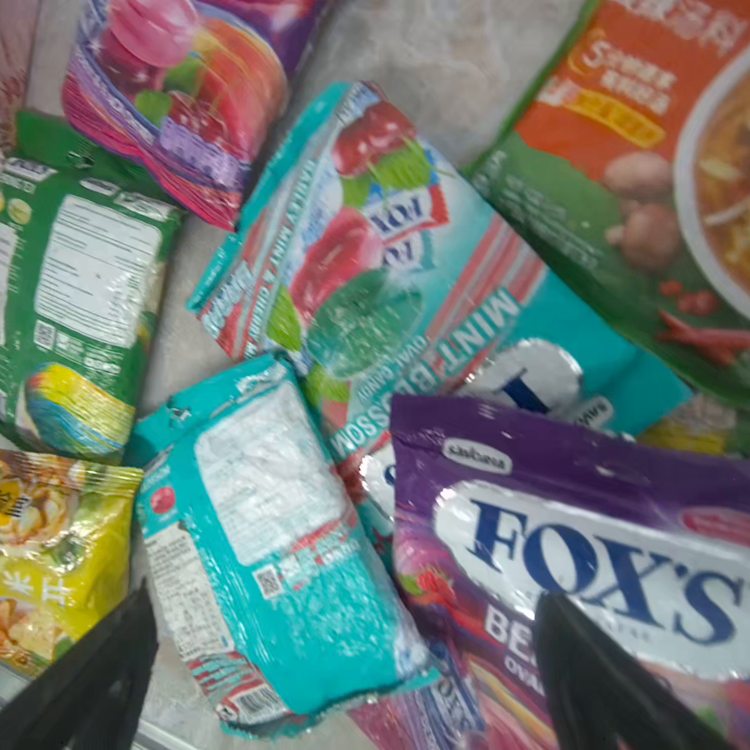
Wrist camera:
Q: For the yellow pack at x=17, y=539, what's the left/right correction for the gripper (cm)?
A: 15.9 centimeters left.
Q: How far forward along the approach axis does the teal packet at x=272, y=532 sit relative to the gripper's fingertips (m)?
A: Approx. 0.069 meters.
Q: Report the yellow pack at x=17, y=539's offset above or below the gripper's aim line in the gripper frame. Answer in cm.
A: Shift 7.3 centimeters down.
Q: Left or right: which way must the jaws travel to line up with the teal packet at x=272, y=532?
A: Confirmed: left.
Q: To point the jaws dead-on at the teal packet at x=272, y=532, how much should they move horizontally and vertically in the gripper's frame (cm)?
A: You'd move 2.9 centimeters left and 4.7 centimeters down.
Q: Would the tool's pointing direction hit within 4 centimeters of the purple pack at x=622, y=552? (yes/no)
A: no
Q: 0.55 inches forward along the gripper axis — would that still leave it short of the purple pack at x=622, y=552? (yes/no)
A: yes
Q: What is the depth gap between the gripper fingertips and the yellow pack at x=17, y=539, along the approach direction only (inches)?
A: The yellow pack at x=17, y=539 is 3.6 inches ahead.
